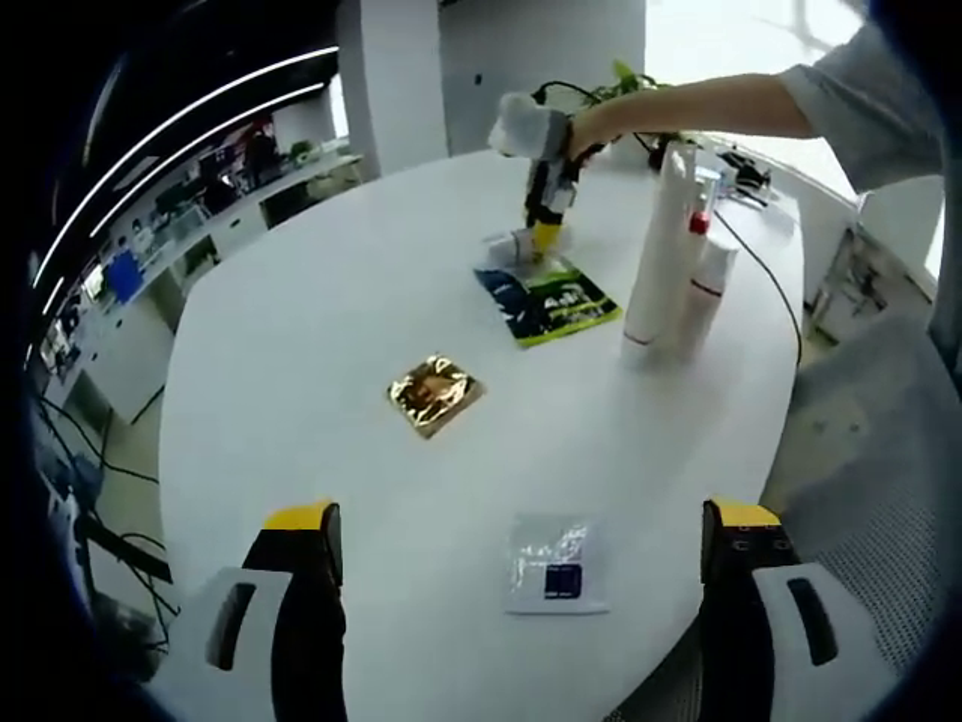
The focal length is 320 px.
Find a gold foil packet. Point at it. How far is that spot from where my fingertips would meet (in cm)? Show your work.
Where the fingertips would meet: at (506, 493), depth ≈ 12.4 cm
Gold foil packet: at (436, 390), depth ≈ 26.0 cm
Ahead = object depth − fingertip depth = 26.0 − 12.4 = 13.6 cm
Right of the fingertips ≈ -6.1 cm
Down from the fingertips ≈ -3.4 cm
Distance = √(ahead² + right² + down²) = √(13.6² + (-6.1)² + (-3.4)²) = 15.3 cm
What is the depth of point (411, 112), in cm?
190.9
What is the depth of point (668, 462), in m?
0.206
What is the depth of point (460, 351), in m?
0.290
